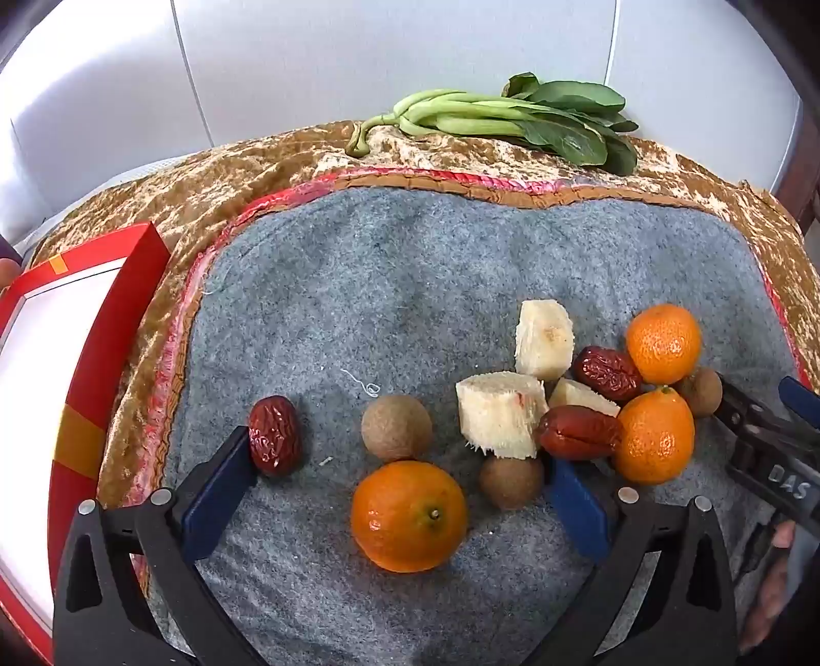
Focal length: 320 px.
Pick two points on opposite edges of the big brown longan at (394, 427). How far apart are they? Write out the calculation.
True span ≈ 2.2 cm
Edges: (361, 432), (432, 422)
Apparent span = sqrt((432 - 361)^2 + (432 - 422)^2) = 72 px
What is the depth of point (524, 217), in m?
0.139
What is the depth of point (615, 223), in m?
0.129
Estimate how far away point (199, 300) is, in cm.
12.0
